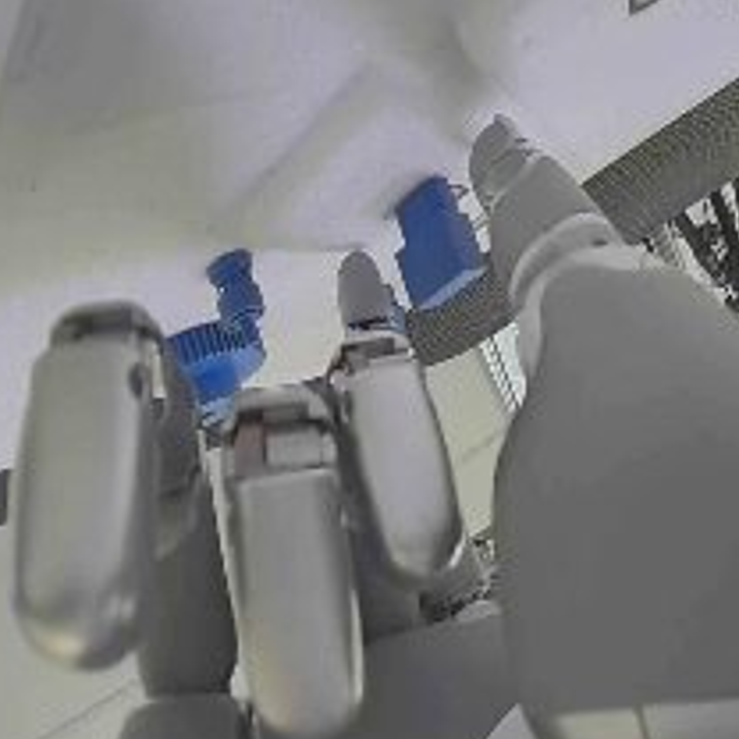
**Question:** Which lies at a shorter distance from the camera: pixel x=435, y=254 or the blue gear at x=214, y=360?
**Answer:** pixel x=435, y=254

**Question:** quick check: pixel x=275, y=204 or pixel x=381, y=12 closer to cam?
**Answer:** pixel x=381, y=12

**Question:** Identify whichever of pixel x=460, y=243 and pixel x=76, y=229 lies farther from the camera.
**Answer:** pixel x=460, y=243

